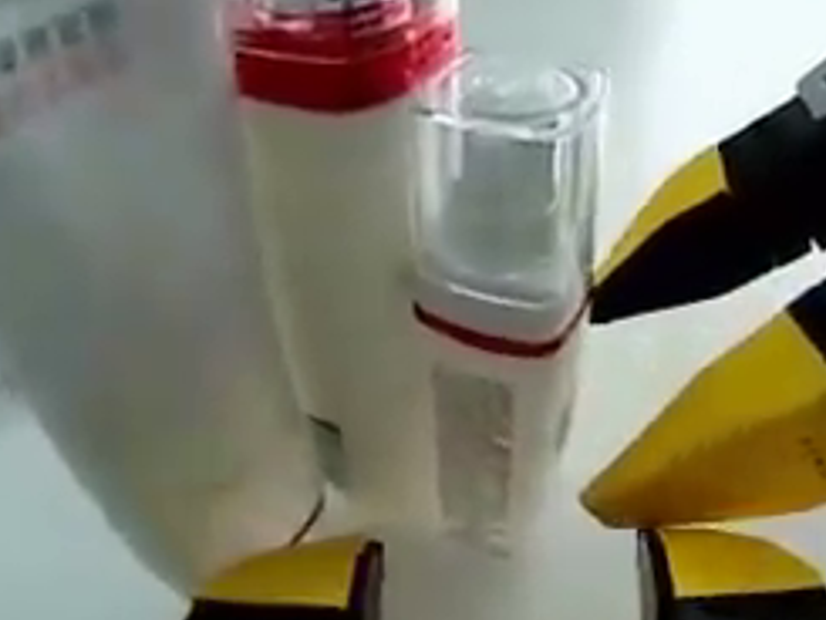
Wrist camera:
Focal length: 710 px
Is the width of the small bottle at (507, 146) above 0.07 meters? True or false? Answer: false
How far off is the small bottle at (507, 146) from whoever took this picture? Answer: 0.108 meters
